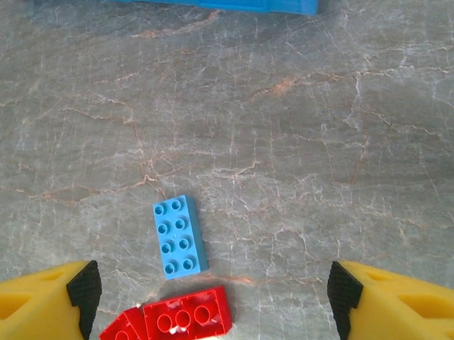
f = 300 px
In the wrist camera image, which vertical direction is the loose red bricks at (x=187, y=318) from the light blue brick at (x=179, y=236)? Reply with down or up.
down
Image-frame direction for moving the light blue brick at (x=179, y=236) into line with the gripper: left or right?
right
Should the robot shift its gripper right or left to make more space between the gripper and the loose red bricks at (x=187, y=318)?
right
